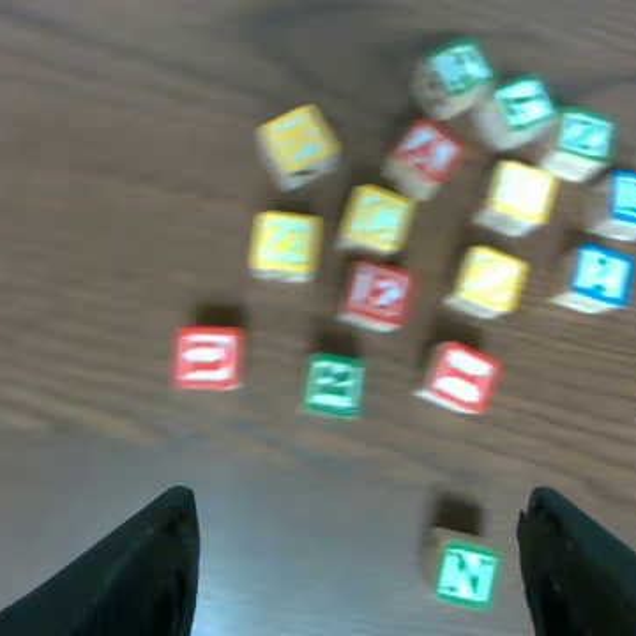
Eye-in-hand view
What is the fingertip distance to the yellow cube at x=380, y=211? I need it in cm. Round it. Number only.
23
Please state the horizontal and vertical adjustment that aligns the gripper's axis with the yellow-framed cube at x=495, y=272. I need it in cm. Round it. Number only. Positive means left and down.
(-8, 4)
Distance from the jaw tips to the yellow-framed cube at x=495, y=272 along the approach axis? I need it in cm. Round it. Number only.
22
